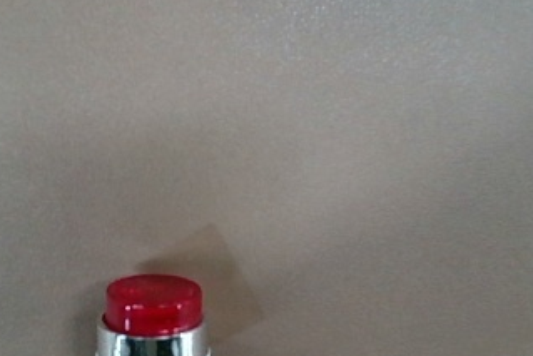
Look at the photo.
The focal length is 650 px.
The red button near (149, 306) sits 6 in from the camera.
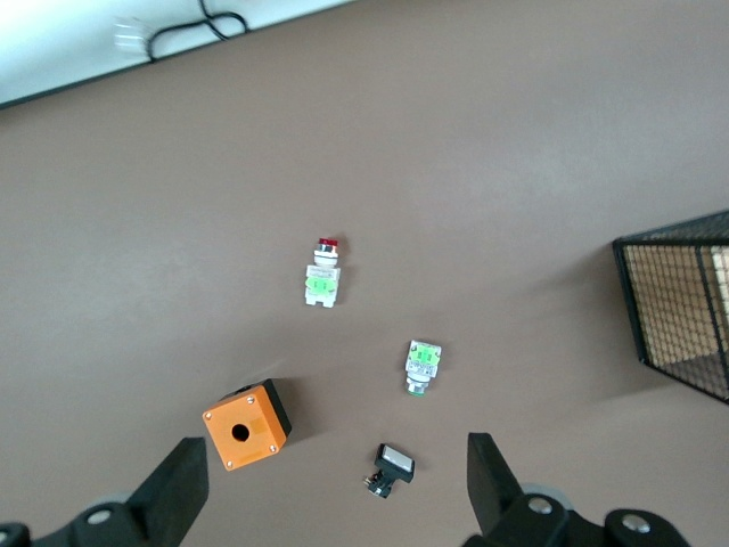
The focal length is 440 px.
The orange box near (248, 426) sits 20 in from the camera.
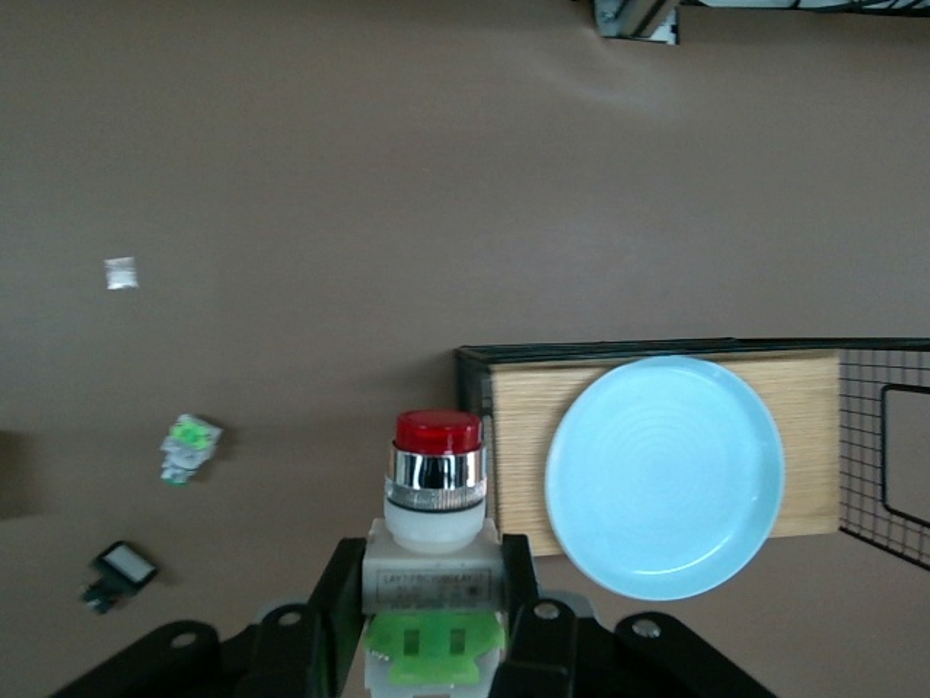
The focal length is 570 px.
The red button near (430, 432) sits 6 in from the camera.
